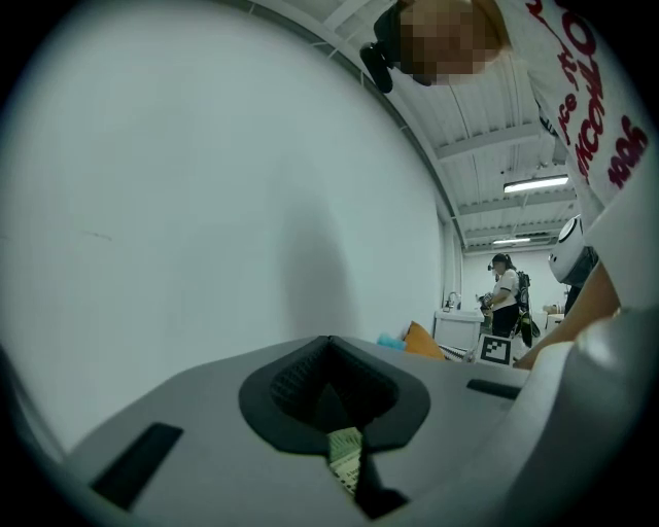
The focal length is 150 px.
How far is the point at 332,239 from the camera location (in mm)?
561

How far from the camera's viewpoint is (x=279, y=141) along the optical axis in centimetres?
44.5

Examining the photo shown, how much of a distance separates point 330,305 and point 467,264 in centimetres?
562.1

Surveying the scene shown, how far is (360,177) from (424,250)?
3.137ft

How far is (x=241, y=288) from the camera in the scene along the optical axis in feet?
1.158

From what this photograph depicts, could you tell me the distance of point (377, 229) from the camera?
2.519ft

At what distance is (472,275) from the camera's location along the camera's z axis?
12.720ft

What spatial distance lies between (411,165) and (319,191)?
138.6 cm

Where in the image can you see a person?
[505, 299]

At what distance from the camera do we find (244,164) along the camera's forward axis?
1.216 feet

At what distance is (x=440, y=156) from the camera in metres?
1.566

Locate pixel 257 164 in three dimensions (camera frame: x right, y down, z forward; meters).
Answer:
(-0.213, -0.291, 0.396)

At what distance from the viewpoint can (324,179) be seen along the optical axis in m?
0.564

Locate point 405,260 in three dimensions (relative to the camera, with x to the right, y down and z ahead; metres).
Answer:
(0.495, -0.005, 0.964)

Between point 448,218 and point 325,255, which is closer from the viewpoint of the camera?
point 325,255

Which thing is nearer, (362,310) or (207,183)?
(207,183)

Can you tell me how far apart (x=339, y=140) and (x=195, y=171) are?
64.2cm

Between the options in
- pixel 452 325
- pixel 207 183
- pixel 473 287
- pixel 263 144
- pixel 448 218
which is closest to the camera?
pixel 207 183
